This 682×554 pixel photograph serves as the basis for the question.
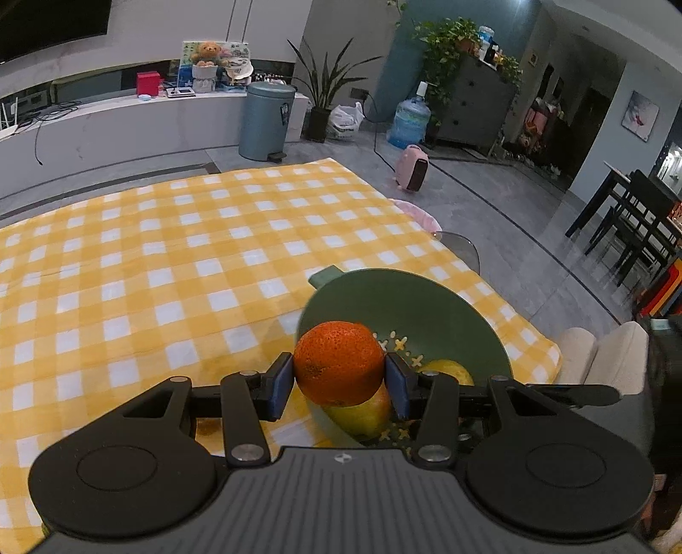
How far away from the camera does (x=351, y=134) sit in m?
2.053

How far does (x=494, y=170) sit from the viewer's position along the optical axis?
2775mm

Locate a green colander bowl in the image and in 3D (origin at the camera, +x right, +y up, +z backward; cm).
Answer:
(426,284), at (8.8, 0.1, -32.2)

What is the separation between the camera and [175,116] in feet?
4.251

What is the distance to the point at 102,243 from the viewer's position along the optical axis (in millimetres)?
345

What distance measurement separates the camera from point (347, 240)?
47.8cm

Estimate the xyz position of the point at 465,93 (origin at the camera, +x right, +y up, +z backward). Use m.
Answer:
(1.092, 1.695, -2.284)

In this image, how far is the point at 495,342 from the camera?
0.284 m

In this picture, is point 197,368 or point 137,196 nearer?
point 197,368

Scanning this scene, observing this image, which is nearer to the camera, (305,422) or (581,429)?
(581,429)

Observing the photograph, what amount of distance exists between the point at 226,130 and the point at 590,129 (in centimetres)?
594.2

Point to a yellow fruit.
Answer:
(362, 411)

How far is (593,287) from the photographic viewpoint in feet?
5.239

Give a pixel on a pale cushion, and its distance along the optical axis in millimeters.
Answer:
(605, 354), 436 millimeters

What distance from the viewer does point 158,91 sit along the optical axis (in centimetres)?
123.3

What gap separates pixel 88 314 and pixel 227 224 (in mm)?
238

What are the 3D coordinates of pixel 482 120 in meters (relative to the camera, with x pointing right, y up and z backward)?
(1.429, 1.664, -2.685)

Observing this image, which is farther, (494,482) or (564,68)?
(564,68)

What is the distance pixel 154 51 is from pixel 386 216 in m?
1.675

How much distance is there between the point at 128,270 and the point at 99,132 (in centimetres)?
138.8
